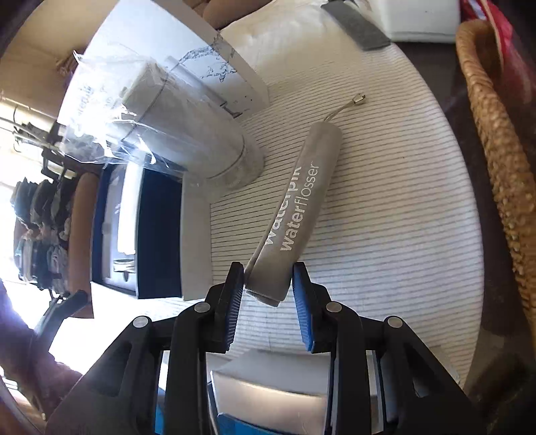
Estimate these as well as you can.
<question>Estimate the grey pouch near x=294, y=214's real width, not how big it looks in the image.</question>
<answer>2.2 cm</answer>
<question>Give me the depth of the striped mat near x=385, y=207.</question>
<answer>11.3 cm</answer>
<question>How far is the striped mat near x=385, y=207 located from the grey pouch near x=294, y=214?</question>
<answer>5.8 cm</answer>
